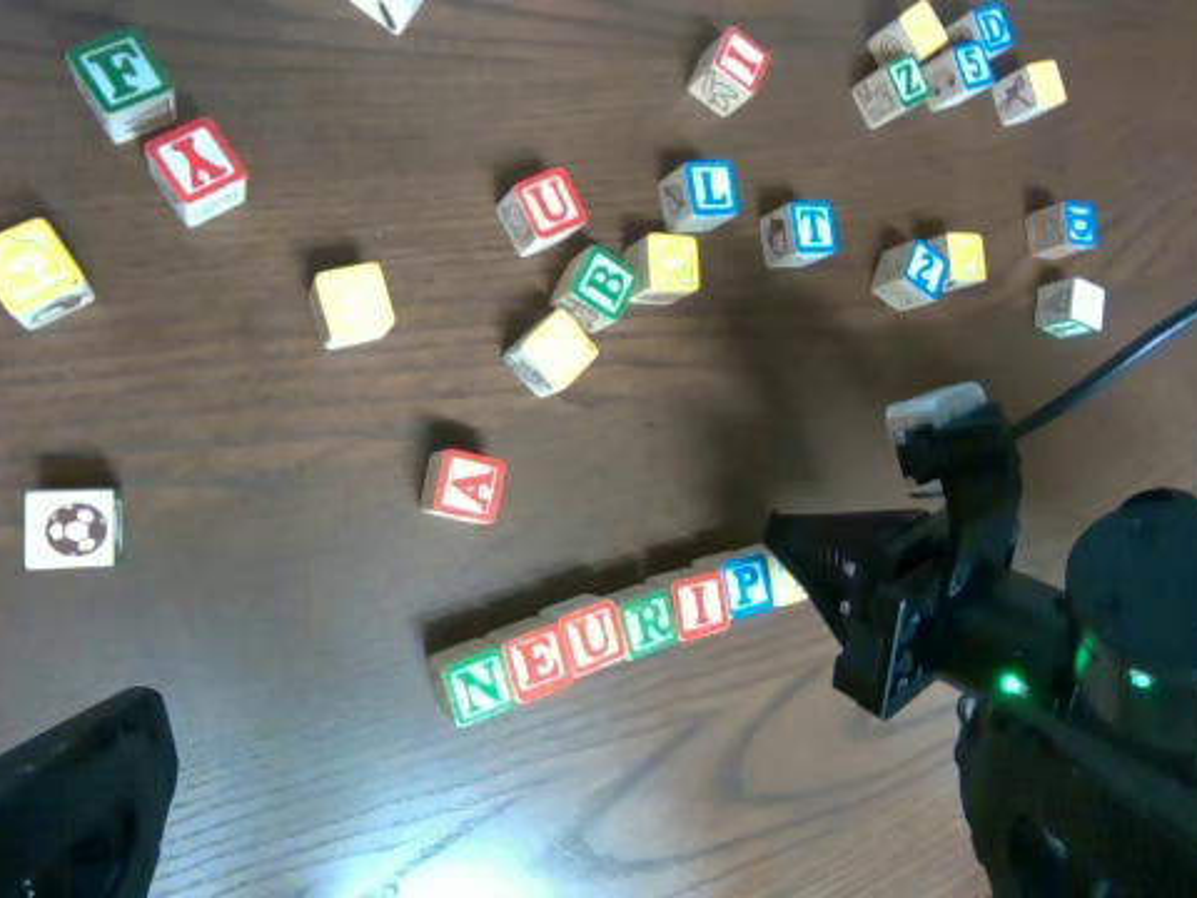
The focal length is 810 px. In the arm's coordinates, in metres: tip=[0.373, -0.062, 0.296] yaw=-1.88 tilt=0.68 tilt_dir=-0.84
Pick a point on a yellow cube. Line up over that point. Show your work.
Yellow cube: pixel (350, 300)
Spot straight below the gripper: (303, 592)
Offset right in the picture ≈ 0.011 m
Offset up in the picture ≈ 0.131 m
Picture right, in the arm's axes = (cos(yaw), sin(yaw)) = (cos(-1.88), sin(-1.88)) = (-0.304, -0.953)
Picture up, in the arm's axes = (-sin(yaw), cos(yaw)) = (0.953, -0.304)
Move = offset right × picture right + offset up × picture up = 0.011 × (-0.304, -0.953) + 0.131 × (0.953, -0.304) = (0.121, -0.050) m
New position = tip + move = (0.373, -0.062) + (0.121, -0.050) = (0.494, -0.112) m
Length of the move = √(0.121² + (-0.050)²) = 0.131 m
Lined up before moving (within 0.02 m)? 0.131 ≥ 0.02, so no
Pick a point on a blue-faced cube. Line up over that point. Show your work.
Blue-faced cube: pixel (699, 198)
Spot straight below the gripper: (303, 592)
Offset right in the picture ≈ 0.191 m
Offset up in the picture ≈ 0.210 m
Picture right, in the arm's axes = (cos(yaw), sin(yaw)) = (cos(-1.88), sin(-1.88)) = (-0.304, -0.953)
Picture up, in the arm's axes = (-sin(yaw), cos(yaw)) = (0.953, -0.304)
Move = offset right × picture right + offset up × picture up = 0.191 × (-0.304, -0.953) + 0.210 × (0.953, -0.304) = (0.142, -0.246) m
New position = tip + move = (0.373, -0.062) + (0.142, -0.246) = (0.515, -0.308) m
Length of the move = √(0.142² + (-0.246)²) = 0.284 m
Lined up before moving (within 0.02 m)? 0.284 ≥ 0.02, so no
